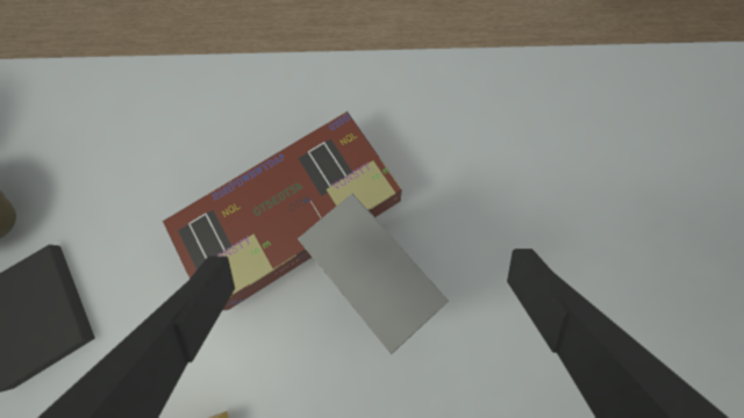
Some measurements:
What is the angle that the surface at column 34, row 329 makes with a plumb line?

90 degrees

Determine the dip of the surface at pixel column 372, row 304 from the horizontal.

0 degrees

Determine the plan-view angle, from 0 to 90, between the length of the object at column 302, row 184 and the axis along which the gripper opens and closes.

31 degrees

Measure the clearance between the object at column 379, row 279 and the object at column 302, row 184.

0.5 cm

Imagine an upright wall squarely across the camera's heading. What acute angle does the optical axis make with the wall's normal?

76 degrees

